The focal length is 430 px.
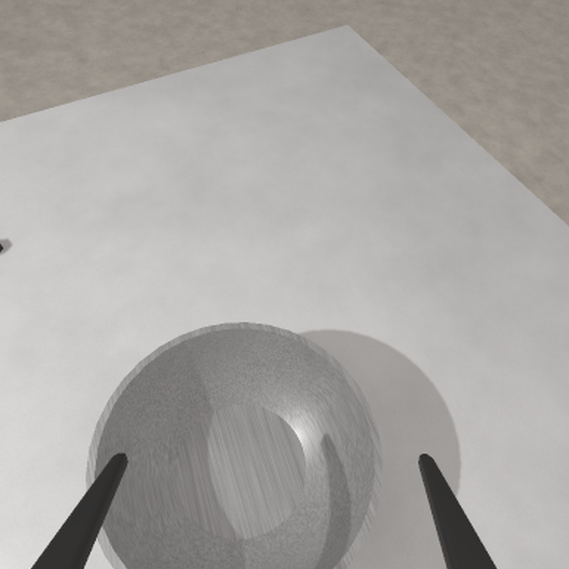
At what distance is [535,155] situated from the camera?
4.974ft

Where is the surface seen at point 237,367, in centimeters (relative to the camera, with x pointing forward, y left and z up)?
(19.5, 2.2, -3.9)

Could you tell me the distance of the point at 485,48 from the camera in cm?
186.5

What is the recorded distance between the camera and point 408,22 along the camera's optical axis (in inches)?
76.30

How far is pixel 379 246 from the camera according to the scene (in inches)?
10.27

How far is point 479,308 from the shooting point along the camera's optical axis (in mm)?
240

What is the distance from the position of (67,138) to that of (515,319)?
303 millimetres

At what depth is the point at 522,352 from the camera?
0.741ft

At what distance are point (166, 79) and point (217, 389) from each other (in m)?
0.25

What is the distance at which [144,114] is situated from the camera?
0.32 m

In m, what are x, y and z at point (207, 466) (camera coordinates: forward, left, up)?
(0.183, 0.034, -0.080)

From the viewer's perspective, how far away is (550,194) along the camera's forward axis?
4.652 ft

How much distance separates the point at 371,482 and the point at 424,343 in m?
0.10
